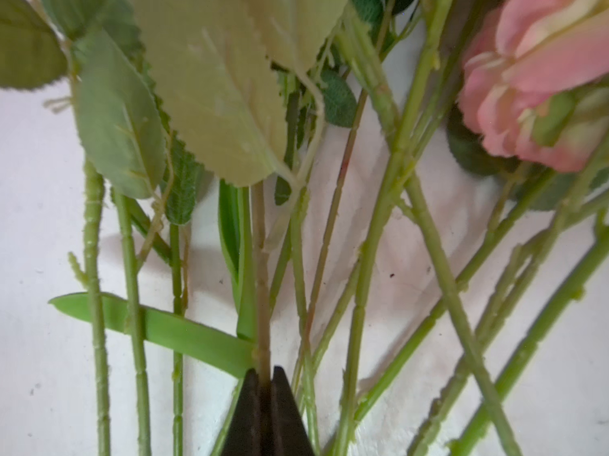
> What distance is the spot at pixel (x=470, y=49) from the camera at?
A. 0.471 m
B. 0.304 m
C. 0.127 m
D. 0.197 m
C
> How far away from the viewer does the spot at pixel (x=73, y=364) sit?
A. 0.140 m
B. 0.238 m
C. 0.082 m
A
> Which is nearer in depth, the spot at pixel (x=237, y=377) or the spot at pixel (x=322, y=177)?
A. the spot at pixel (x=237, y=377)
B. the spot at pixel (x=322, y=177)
A
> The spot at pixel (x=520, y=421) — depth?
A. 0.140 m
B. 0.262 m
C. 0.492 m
A
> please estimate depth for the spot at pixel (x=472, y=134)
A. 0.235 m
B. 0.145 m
B
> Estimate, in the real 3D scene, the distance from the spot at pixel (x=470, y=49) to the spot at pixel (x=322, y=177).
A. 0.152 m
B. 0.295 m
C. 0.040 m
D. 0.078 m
D
